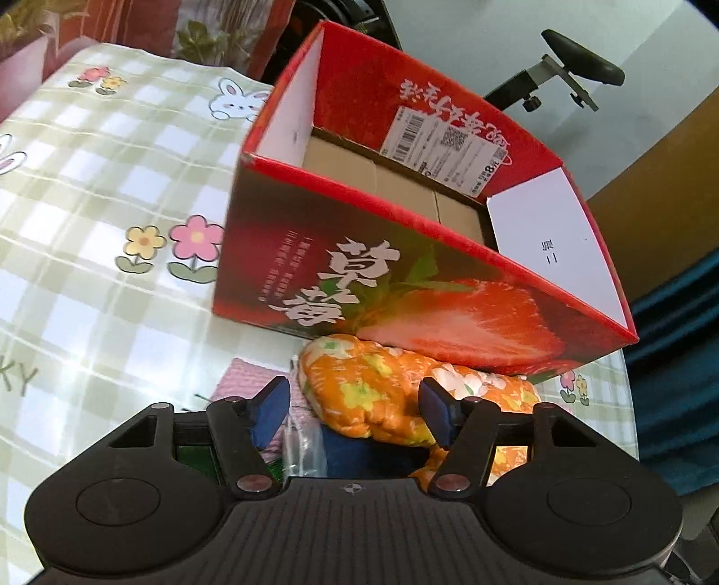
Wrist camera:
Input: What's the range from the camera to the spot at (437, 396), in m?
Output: around 0.123 m
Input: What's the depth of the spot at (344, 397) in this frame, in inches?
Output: around 6.0 in
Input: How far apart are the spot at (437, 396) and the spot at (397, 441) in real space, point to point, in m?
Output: around 0.051 m
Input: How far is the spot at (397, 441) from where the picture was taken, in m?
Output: around 0.159 m
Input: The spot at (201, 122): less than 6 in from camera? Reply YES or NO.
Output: NO
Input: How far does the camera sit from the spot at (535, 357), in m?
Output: around 0.231 m
